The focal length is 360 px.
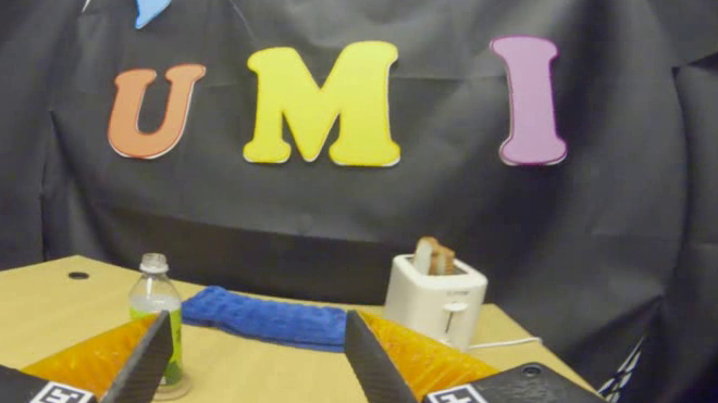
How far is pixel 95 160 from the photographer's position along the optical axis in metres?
0.83

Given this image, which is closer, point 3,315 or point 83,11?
point 3,315

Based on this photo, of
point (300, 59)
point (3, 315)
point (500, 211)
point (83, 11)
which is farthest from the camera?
point (83, 11)

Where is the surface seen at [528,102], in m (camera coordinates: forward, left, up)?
(0.643, -0.354, 0.210)

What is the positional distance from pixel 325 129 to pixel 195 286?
529 mm

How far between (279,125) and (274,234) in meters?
0.27

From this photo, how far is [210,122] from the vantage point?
0.80 meters

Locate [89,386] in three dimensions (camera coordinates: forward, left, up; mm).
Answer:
(66, 69, -62)

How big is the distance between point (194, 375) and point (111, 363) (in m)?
0.42

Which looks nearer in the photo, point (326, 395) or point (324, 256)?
point (326, 395)

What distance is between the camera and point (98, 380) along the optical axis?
0.229 feet

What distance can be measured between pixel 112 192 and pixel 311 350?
0.74m

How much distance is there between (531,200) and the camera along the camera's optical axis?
2.219 ft

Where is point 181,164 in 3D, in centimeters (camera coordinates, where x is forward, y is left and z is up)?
(80.5, 43.4, 10.6)

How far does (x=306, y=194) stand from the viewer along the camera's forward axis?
2.473ft

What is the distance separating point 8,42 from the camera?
0.60 meters

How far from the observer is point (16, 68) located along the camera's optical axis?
2.174 feet

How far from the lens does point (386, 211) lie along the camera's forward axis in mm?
726

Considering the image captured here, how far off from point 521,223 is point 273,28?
758 millimetres

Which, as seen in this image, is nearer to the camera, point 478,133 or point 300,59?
point 478,133

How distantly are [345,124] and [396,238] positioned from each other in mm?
285

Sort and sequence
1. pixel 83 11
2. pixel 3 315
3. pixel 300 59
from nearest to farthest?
pixel 3 315 → pixel 300 59 → pixel 83 11

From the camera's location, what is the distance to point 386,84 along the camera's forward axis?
28.47 inches
